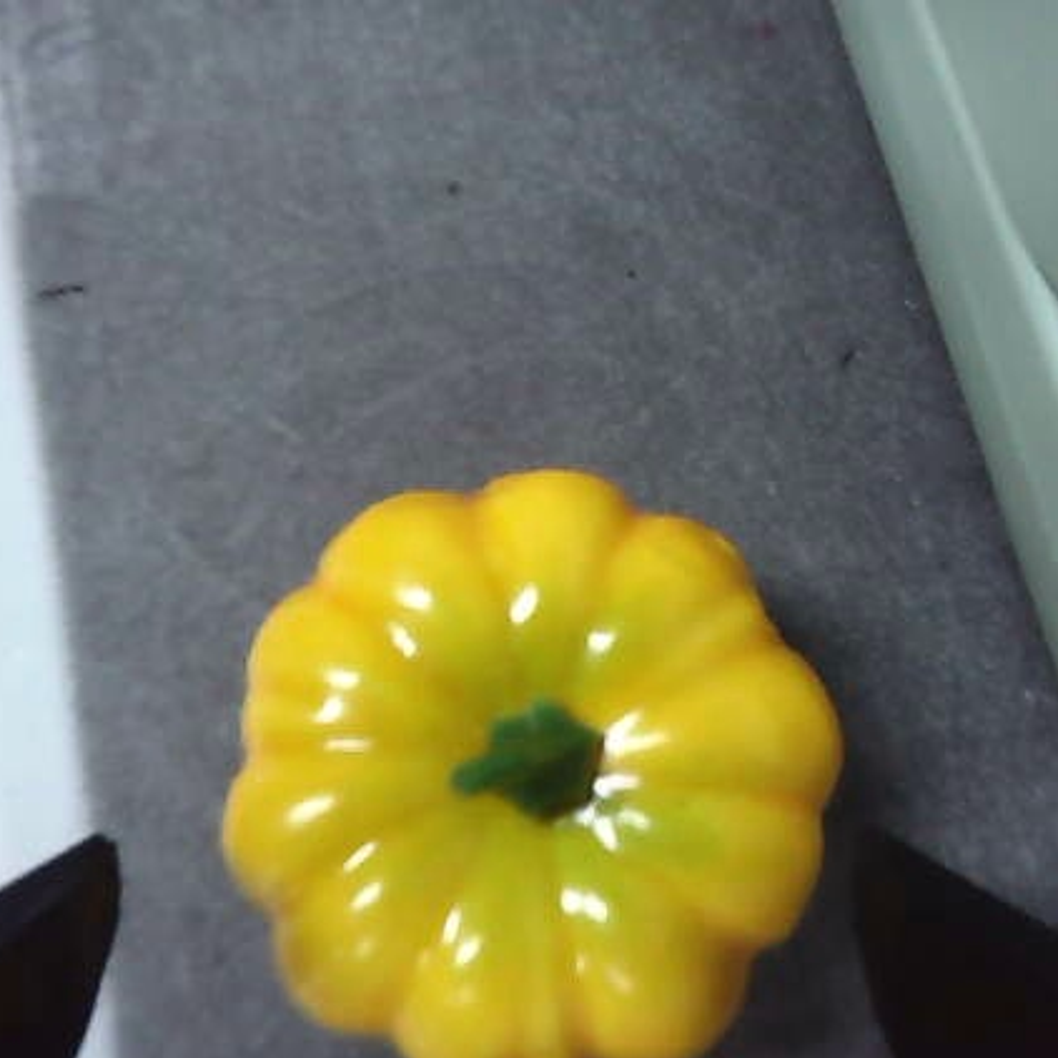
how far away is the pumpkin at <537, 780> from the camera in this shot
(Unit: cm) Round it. about 13 cm
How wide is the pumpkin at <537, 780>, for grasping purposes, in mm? about 73 mm
